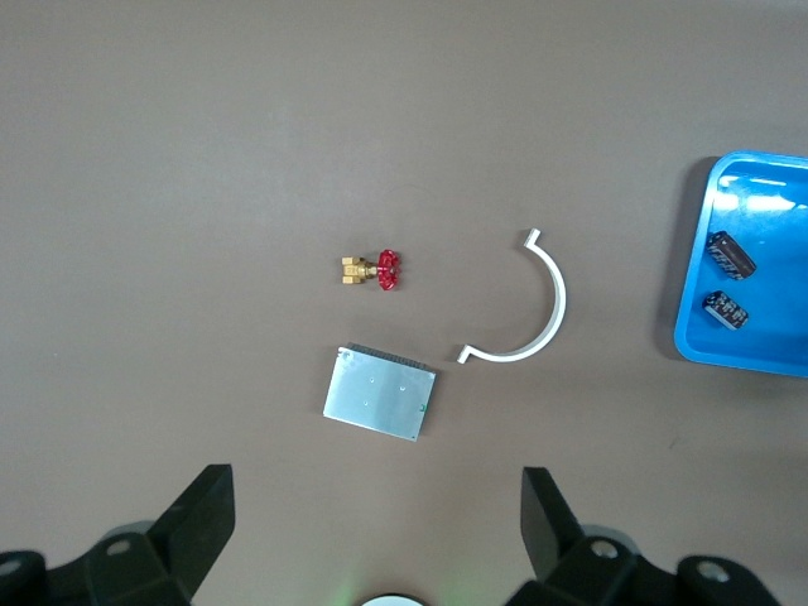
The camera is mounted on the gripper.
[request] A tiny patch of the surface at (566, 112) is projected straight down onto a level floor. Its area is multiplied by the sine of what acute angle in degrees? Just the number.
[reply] 90
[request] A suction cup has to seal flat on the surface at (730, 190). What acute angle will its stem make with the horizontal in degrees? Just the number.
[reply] 89
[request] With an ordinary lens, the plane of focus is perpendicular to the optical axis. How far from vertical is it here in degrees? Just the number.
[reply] 82
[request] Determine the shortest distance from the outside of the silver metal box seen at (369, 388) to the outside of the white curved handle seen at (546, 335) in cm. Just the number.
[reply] 4
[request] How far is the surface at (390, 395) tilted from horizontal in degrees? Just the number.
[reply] 1
